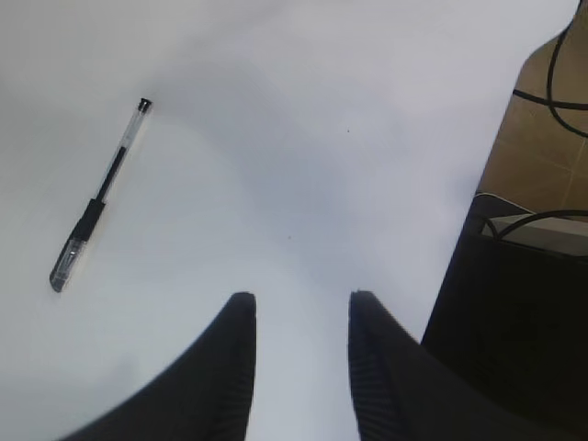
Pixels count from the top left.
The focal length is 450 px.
Operator: right of the claw: the pen seen at column 80, row 234? True or false?
Robot: False
Operator: Please tell me the depth of the pen seen at column 80, row 234 as seen from the camera. No need to be exact. Don't use digits.
Robot: Thirteen inches
